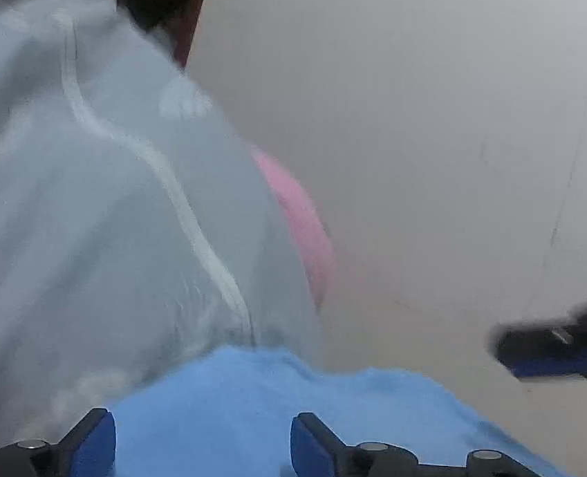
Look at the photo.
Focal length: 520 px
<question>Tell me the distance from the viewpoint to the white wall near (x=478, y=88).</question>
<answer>~1019 mm</answer>
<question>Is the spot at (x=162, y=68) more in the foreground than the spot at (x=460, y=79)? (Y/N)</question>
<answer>Y</answer>
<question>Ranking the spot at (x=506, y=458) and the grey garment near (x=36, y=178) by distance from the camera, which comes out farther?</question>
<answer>the grey garment near (x=36, y=178)</answer>
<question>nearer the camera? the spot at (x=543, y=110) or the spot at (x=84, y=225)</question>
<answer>the spot at (x=84, y=225)</answer>
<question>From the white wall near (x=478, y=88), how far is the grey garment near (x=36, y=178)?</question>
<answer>~996 mm</answer>
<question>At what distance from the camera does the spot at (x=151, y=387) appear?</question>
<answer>~190 mm</answer>
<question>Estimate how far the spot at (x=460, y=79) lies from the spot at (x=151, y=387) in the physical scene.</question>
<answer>~1033 mm</answer>
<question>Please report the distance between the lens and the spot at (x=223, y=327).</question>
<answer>~232 mm</answer>
